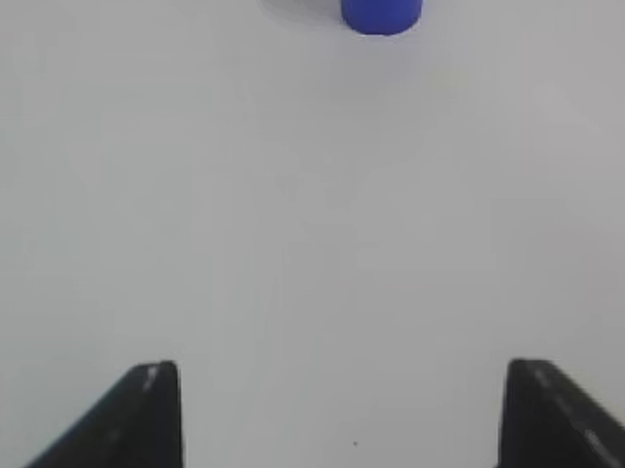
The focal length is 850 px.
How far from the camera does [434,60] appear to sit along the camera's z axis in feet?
1.635

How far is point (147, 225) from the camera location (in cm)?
43.8

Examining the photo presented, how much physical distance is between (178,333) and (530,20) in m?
0.285

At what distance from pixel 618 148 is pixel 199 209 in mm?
222

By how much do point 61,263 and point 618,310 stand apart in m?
0.266

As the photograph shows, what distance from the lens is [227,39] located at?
0.519 meters

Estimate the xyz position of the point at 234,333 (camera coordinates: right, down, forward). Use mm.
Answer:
(-36, 46, 398)

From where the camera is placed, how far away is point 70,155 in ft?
1.539

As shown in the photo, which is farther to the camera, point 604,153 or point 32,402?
point 604,153

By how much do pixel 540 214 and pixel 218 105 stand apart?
0.189 meters

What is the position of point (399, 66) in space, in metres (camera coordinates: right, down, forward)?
(0.051, -0.098, 0.496)

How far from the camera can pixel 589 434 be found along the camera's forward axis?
0.092m

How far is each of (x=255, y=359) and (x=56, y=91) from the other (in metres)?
0.217

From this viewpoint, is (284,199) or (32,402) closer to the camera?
(32,402)

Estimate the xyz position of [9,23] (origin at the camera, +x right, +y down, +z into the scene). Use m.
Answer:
(-0.190, -0.132, 0.538)

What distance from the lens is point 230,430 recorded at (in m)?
0.370

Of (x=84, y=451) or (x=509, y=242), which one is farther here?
(x=509, y=242)

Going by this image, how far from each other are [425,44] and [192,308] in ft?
0.716

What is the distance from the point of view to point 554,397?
100mm

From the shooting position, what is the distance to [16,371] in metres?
0.392

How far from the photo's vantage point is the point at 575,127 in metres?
0.459

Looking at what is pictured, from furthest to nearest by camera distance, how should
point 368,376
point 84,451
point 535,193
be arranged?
point 535,193 > point 368,376 > point 84,451

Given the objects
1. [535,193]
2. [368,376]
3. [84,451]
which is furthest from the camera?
[535,193]
